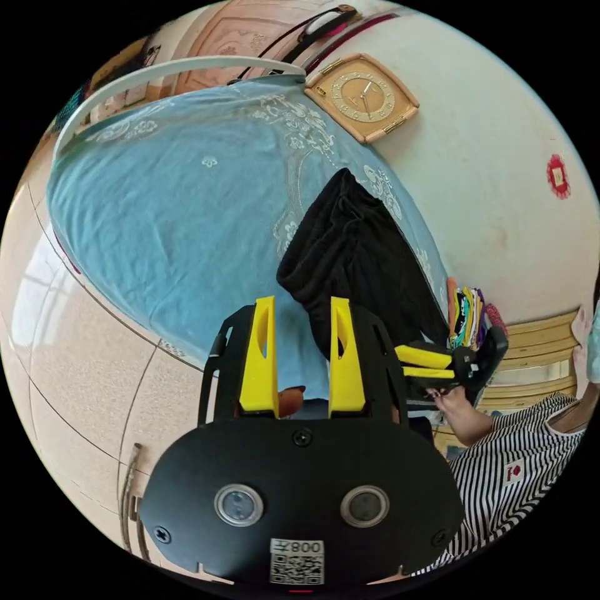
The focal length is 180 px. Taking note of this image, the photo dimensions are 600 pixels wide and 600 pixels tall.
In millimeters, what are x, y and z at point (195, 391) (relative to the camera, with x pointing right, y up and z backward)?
(-436, -350, -586)

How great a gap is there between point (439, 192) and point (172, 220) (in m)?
1.131

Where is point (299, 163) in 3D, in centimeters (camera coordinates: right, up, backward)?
(-0.8, 29.1, -29.4)

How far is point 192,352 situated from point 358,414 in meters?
0.211

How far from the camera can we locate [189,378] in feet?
1.903

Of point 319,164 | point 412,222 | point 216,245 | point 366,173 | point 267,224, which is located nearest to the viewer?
point 216,245

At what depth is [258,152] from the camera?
238 mm

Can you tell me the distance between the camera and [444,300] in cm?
86.6

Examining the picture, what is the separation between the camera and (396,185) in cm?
64.3

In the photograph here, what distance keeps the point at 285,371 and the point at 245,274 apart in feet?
0.449

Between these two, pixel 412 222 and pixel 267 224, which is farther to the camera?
pixel 412 222

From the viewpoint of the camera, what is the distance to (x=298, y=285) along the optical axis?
23.7 cm

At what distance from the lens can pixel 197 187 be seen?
0.174 metres

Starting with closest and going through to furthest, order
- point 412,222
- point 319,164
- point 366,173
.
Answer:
point 319,164, point 366,173, point 412,222

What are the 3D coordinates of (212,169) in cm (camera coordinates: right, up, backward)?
(-13.0, 19.5, -18.8)

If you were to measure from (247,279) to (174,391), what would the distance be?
2.192ft

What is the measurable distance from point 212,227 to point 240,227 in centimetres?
3.7

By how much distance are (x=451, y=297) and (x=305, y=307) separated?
1.195 meters

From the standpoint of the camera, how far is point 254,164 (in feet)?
0.757

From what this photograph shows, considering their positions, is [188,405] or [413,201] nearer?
[188,405]

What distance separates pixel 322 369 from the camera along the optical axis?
9.94 inches

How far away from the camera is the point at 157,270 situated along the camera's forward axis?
0.145 meters

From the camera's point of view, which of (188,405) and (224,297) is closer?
(224,297)
